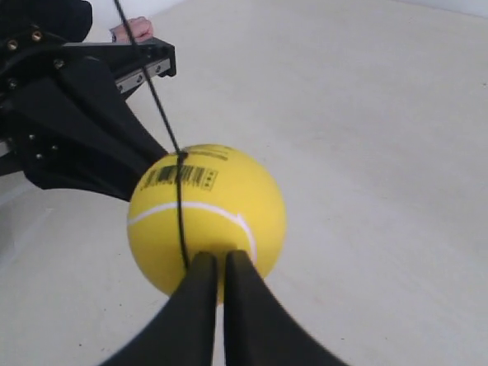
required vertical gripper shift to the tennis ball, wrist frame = Up by 1 in.
